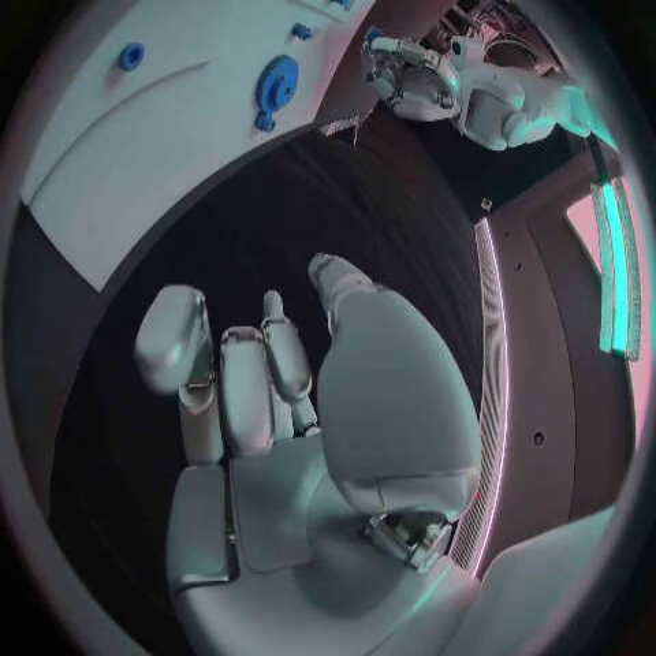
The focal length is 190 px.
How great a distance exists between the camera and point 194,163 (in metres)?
0.14

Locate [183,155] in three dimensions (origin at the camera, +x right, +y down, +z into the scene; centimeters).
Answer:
(-13.4, -13.3, 11.7)

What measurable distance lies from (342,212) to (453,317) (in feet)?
2.98

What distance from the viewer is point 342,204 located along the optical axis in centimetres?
80.4

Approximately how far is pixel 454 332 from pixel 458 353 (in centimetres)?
11.2

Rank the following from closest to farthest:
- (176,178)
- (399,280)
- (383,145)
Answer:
(176,178)
(399,280)
(383,145)

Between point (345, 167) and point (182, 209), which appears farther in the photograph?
point (345, 167)

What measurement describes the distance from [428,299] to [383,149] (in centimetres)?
100.7

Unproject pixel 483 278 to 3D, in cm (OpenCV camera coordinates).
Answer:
(166.9, -41.3, 146.5)

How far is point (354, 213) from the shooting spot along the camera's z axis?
0.82 meters

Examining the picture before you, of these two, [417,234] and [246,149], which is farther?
[417,234]

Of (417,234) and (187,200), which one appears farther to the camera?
(417,234)

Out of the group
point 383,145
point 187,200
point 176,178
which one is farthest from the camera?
point 383,145

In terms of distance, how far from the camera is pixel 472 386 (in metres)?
1.04

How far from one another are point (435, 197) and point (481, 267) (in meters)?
0.84

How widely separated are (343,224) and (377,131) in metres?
1.12

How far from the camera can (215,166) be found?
16.8 cm

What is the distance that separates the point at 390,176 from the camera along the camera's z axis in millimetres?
1063

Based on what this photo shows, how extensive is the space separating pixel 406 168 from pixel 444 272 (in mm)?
771

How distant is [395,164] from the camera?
115.3cm

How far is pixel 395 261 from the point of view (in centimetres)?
89.0

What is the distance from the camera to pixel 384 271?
836 millimetres

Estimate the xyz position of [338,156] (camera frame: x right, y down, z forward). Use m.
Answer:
(0.087, -0.783, 0.881)
